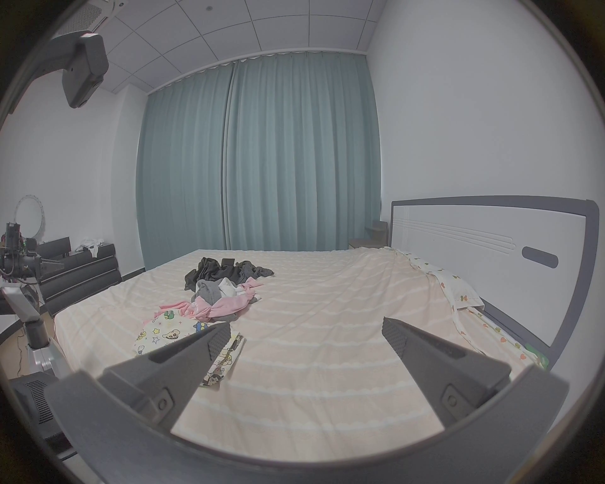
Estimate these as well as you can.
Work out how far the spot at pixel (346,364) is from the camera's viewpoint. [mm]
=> 321 mm.
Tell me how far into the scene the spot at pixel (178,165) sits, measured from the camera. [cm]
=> 161.0 cm.
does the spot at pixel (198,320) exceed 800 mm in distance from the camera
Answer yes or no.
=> No.
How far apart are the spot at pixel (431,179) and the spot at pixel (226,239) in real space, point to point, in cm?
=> 196.2 cm.
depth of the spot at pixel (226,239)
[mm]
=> 1759 mm.
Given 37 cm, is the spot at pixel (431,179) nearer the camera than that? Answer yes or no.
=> No.
